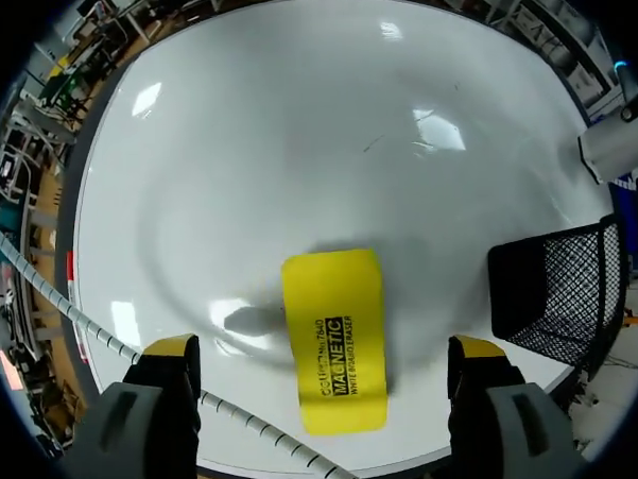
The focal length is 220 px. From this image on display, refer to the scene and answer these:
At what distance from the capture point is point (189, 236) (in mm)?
142

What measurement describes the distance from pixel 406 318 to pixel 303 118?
15.6cm

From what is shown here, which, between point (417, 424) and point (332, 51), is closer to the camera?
point (417, 424)

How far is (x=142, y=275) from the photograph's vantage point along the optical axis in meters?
0.14

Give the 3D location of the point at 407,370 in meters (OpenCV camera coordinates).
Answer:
(0.059, 0.087, 0.123)

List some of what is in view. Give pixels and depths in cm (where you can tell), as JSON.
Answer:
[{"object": "eraser", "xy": [334, 337], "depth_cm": 10.4}, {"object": "thin cable", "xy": [107, 335]}]

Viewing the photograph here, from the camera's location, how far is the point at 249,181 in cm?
14.4

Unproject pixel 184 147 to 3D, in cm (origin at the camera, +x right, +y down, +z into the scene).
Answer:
(-11.4, -7.8, 15.2)

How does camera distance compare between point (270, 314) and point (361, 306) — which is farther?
point (270, 314)

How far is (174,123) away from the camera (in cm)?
15.7

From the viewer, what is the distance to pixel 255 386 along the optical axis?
0.414 feet

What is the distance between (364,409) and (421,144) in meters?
0.18

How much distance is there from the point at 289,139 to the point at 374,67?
4.37 inches

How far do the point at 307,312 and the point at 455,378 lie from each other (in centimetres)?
7.5

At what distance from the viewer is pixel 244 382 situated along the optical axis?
0.415 feet

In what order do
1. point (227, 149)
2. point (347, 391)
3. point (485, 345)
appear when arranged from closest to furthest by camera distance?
point (485, 345), point (347, 391), point (227, 149)

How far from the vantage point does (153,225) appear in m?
0.14

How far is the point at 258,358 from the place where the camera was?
5.07 inches
